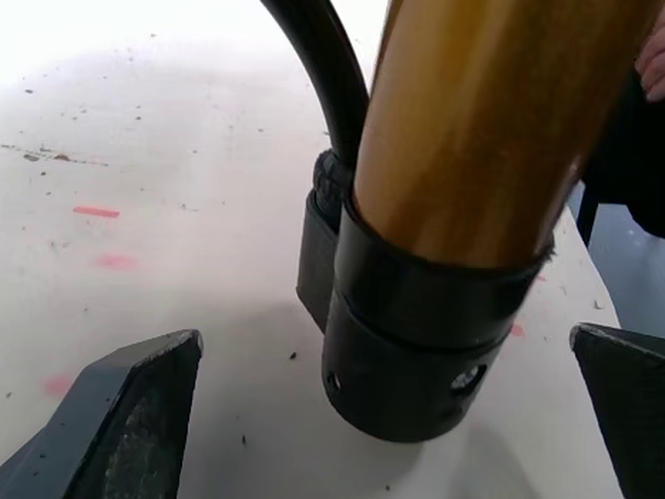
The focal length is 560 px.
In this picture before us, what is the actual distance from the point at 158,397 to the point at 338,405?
0.094ft

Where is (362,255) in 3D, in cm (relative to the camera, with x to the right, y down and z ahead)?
(0.4, 0.1, 6.8)

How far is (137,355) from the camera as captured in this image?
0.08 metres

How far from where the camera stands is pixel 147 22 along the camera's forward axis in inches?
8.95

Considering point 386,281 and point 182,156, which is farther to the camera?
point 182,156

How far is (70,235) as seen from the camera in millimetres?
133

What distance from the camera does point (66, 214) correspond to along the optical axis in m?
0.14

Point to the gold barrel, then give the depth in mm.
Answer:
(509, 86), 55 mm

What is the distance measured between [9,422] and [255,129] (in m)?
0.11

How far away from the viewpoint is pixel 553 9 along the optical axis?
50 millimetres

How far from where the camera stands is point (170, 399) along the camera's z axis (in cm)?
8.2

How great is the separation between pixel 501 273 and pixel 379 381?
0.02 metres

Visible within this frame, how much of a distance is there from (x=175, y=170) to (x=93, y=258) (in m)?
0.04

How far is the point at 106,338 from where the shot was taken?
0.363ft

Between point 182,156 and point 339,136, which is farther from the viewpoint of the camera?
point 182,156

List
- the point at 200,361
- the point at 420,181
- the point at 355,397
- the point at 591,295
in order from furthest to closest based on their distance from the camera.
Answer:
the point at 591,295 → the point at 200,361 → the point at 355,397 → the point at 420,181

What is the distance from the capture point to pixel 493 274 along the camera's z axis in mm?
67

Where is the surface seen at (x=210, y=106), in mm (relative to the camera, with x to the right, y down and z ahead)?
(-39, -46, 184)
